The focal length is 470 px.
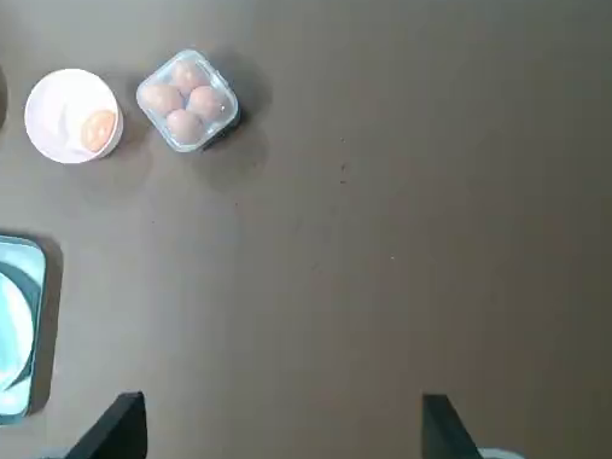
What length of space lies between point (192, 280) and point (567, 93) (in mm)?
553

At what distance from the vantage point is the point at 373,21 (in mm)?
619

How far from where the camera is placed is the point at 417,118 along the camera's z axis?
2.016 ft

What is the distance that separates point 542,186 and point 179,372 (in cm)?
53.9

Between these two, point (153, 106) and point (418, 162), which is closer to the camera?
point (153, 106)

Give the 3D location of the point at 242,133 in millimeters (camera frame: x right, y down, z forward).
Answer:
(-84, -127, 623)

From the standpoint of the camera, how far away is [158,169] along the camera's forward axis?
2.053 feet

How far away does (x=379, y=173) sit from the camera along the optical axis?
615 mm

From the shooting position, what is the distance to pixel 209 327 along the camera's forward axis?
0.620 metres

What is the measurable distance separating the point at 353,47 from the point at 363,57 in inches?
0.76

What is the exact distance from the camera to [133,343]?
623 millimetres

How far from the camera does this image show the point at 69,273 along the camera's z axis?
62.8cm

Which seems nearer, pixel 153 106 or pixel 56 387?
pixel 153 106

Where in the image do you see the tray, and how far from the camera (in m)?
(19, 394), 0.618 m

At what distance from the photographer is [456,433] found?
0.370 ft

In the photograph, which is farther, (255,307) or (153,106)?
(255,307)

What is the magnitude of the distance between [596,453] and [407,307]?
1.031 feet

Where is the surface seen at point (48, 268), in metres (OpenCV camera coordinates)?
(-0.345, 0.053, 0.628)
